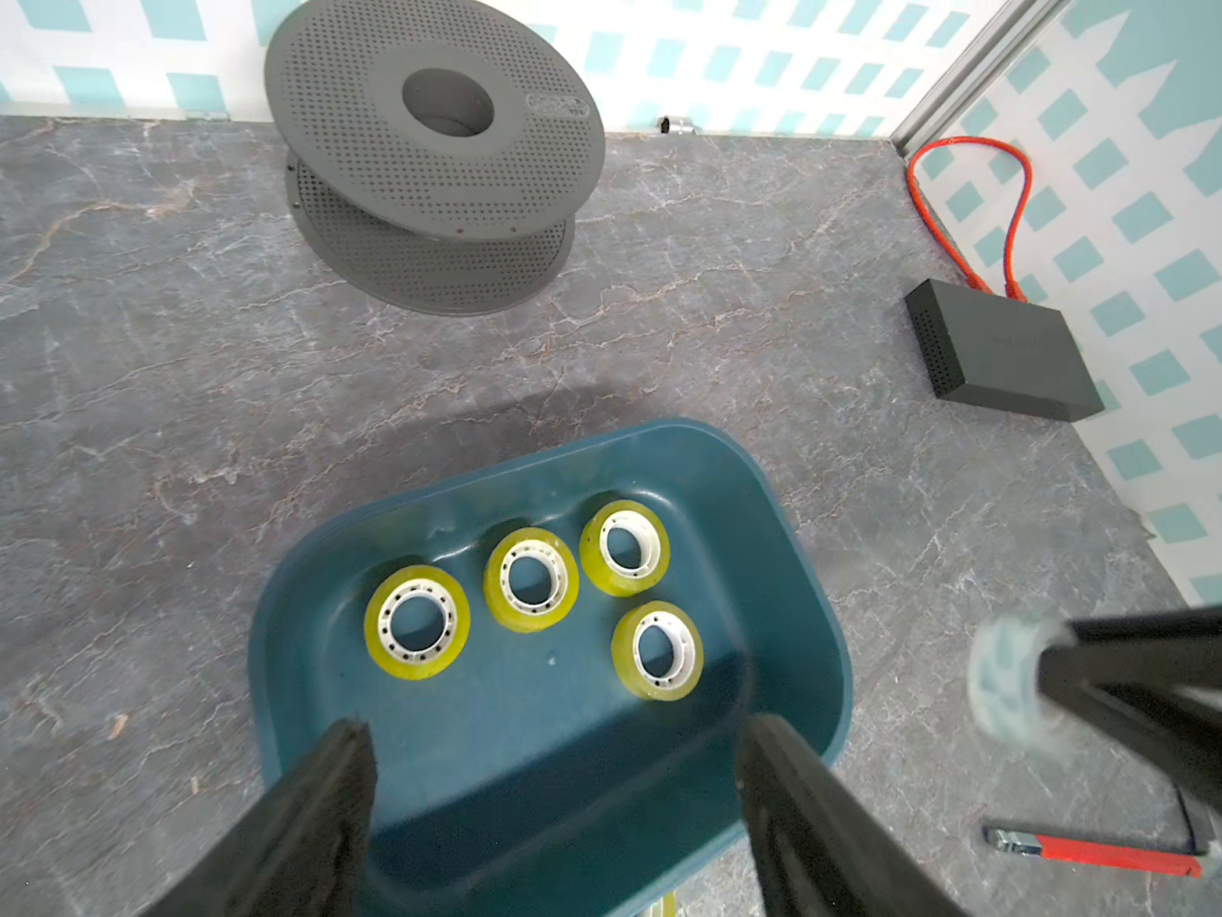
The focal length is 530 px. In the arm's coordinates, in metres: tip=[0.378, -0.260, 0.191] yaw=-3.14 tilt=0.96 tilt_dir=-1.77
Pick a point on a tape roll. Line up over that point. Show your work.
Tape roll: at (423, 581)
Going straight down, the gripper lands at: (448, 740)
Gap right in the image: about -0.019 m
Gap up in the image: about 0.064 m
Image right, in the arm's axes = (cos(yaw), sin(yaw)) = (cos(-3.14), sin(-3.14)) = (-1.000, -0.002)
Image up, in the arm's axes = (-sin(yaw), cos(yaw)) = (0.002, -1.000)
Move = gap right * image right + gap up * image up = -0.019 * (-1.000, -0.002) + 0.064 * (0.002, -1.000) = (0.019, -0.064) m
Goal = tip + move = (0.378, -0.260) + (0.019, -0.064) = (0.397, -0.324) m
Distance to move = sqrt(0.019^2 + (-0.064)^2) = 0.067 m
Lined up already (within 0.02 m)? 0.067 >= 0.02, so no
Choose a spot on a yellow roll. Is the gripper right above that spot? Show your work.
Yellow roll: at (533, 542)
Going straight down, the gripper lands at: (448, 740)
Gap right in the image: about 0.035 m
Gap up in the image: about 0.087 m
Image right, in the arm's axes = (cos(yaw), sin(yaw)) = (cos(-3.14), sin(-3.14)) = (-1.000, -0.002)
Image up, in the arm's axes = (-sin(yaw), cos(yaw)) = (0.002, -1.000)
Move = gap right * image right + gap up * image up = 0.035 * (-1.000, -0.002) + 0.087 * (0.002, -1.000) = (-0.035, -0.087) m
Goal = tip + move = (0.378, -0.260) + (-0.035, -0.087) = (0.343, -0.347) m
Distance to move = sqrt((-0.035)^2 + (-0.087)^2) = 0.094 m
Lined up (within 0.02 m)? 0.094 >= 0.02, so no
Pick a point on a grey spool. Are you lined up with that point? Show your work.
Grey spool: at (433, 112)
Going straight down, the gripper lands at: (448, 740)
Gap right in the image: about -0.041 m
Gap up in the image: about 0.333 m
Image right, in the arm's axes = (cos(yaw), sin(yaw)) = (cos(-3.14), sin(-3.14)) = (-1.000, -0.002)
Image up, in the arm's axes = (-sin(yaw), cos(yaw)) = (0.002, -1.000)
Move = gap right * image right + gap up * image up = -0.041 * (-1.000, -0.002) + 0.333 * (0.002, -1.000) = (0.042, -0.333) m
Goal = tip + move = (0.378, -0.260) + (0.042, -0.333) = (0.420, -0.593) m
Distance to move = sqrt(0.042^2 + (-0.333)^2) = 0.336 m
Lined up (within 0.02 m)? 0.336 >= 0.02, so no
